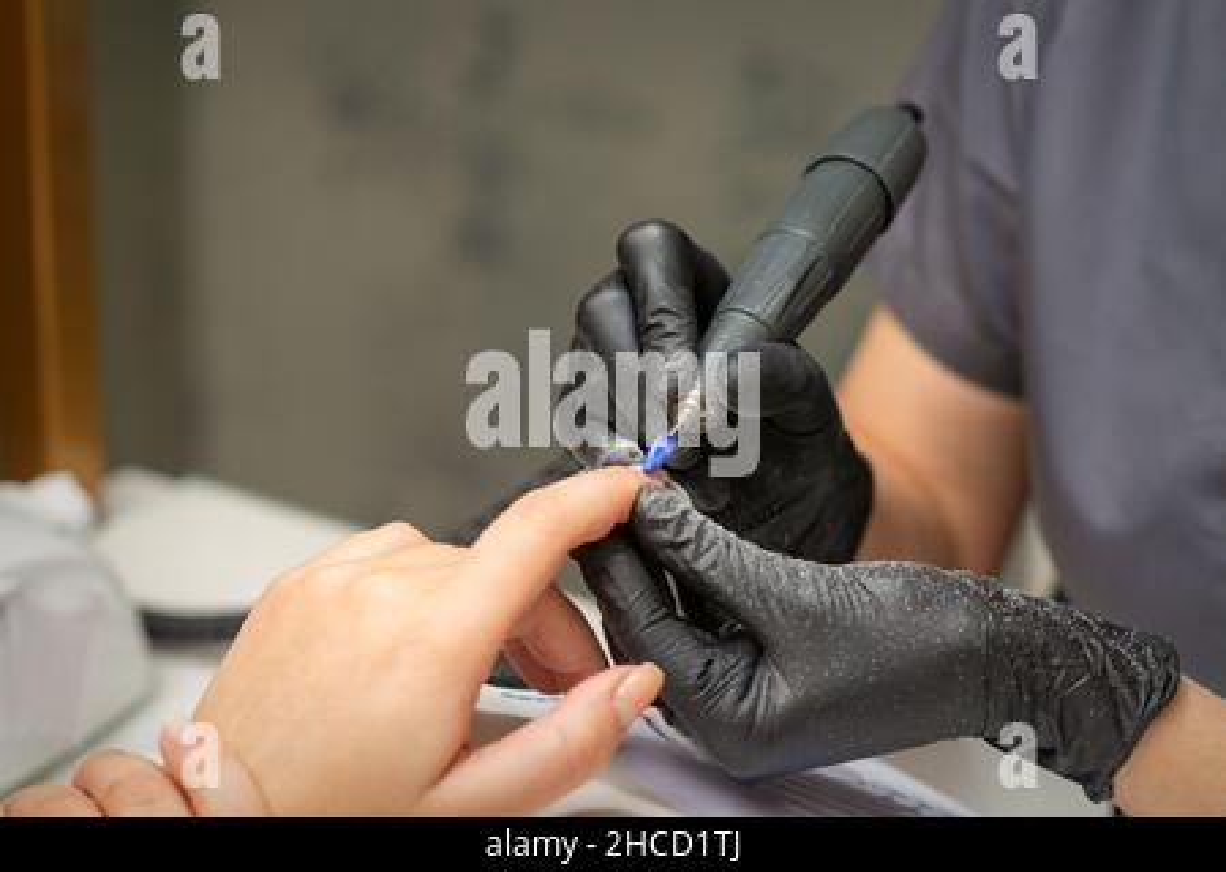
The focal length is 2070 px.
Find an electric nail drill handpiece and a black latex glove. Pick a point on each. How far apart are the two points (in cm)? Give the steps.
Electric nail drill handpiece: pixel (813, 243), depth: about 71.1 cm
Black latex glove: pixel (865, 655), depth: about 66.0 cm
Gap in the image plane: about 13.6 cm
Depth gap = 71.1 - 66.0 = 5.1 cm
Total distance = sqrt(gap in the image plane^2 + depth gap^2) = sqrt(13.6^2 + 5.1^2) = 14.5 cm
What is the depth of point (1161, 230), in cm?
81.6
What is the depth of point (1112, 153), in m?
0.837
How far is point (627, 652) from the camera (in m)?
0.665
